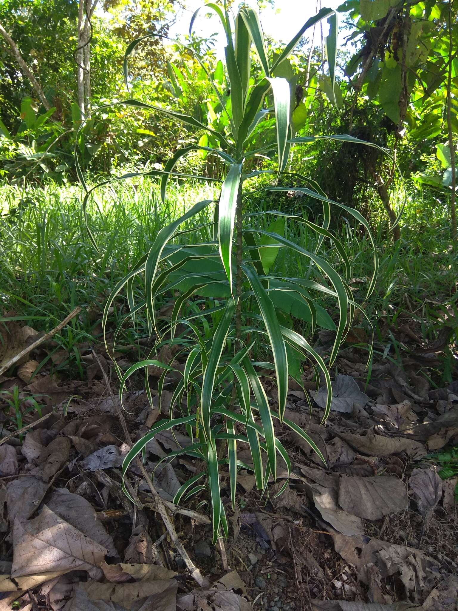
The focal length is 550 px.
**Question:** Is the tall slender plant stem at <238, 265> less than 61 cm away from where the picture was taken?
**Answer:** no

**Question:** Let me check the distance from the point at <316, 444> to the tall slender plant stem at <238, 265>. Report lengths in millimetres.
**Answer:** 582 mm

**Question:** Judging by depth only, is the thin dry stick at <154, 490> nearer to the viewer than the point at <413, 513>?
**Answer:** yes

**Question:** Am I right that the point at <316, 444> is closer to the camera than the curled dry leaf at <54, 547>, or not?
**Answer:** no

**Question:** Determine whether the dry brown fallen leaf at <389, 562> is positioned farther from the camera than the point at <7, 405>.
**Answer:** no

